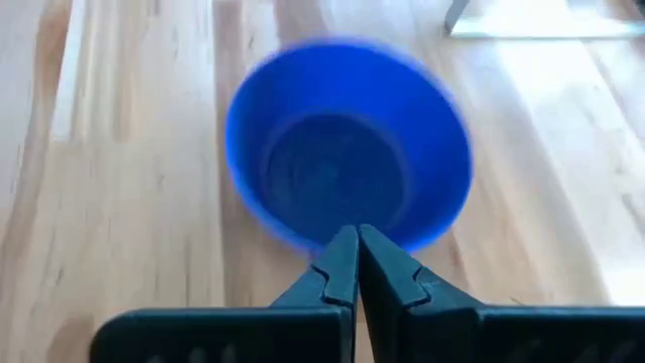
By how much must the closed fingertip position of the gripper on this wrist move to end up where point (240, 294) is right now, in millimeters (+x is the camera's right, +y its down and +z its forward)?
(-54, 36, 49)

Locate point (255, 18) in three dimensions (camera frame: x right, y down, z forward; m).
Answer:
(-0.052, -0.117, 0.230)

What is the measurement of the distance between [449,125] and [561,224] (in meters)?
0.10

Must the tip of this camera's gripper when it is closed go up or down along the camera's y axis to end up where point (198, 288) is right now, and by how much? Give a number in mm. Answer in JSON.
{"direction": "down", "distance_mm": 32}

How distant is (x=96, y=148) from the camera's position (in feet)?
0.57

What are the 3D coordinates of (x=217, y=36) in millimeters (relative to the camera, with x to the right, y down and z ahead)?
(-75, -99, 218)

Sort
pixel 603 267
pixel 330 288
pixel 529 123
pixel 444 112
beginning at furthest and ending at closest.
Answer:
pixel 529 123
pixel 603 267
pixel 444 112
pixel 330 288

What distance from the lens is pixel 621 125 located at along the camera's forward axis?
9.70 inches

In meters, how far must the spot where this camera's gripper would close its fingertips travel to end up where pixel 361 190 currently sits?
0.08

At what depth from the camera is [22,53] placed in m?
0.19

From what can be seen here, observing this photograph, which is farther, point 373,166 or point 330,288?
point 373,166

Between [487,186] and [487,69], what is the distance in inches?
3.94

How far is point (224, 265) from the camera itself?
162mm

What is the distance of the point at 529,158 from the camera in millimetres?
220

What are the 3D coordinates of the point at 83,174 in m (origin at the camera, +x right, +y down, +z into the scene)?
(-0.128, -0.005, 0.169)

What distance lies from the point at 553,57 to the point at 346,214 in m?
0.23

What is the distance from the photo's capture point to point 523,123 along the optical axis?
0.759ft

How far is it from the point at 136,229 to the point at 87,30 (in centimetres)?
13.8

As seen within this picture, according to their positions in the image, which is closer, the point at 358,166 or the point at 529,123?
the point at 358,166

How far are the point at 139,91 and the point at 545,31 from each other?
31.7cm

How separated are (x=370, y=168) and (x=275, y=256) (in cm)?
7.4

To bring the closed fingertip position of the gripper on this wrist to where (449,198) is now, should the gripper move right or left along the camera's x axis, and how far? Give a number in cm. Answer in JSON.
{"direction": "right", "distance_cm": 4.8}

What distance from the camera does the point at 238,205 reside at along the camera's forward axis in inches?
6.92

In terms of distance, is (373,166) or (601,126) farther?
(601,126)

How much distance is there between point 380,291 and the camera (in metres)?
0.07

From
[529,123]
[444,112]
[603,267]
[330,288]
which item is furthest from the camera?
[529,123]

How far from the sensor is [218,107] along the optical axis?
197 mm
